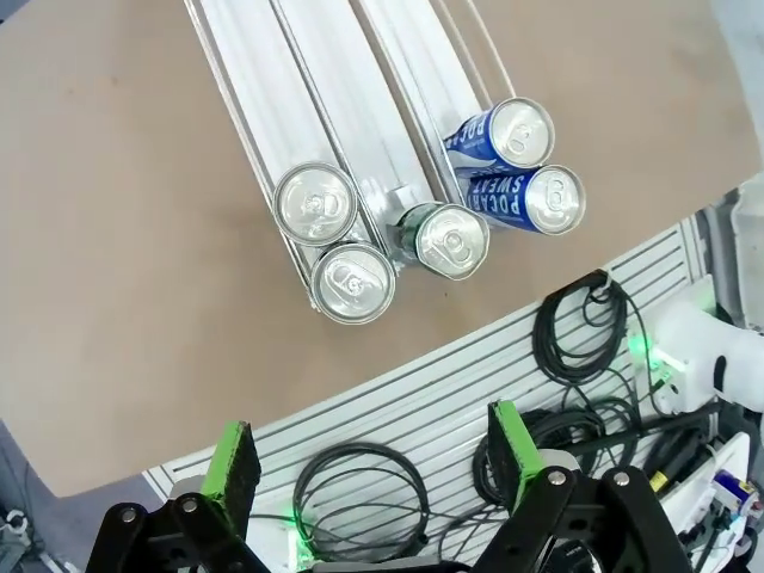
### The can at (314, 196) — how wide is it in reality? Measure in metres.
0.054m

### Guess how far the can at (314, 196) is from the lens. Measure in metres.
0.264m

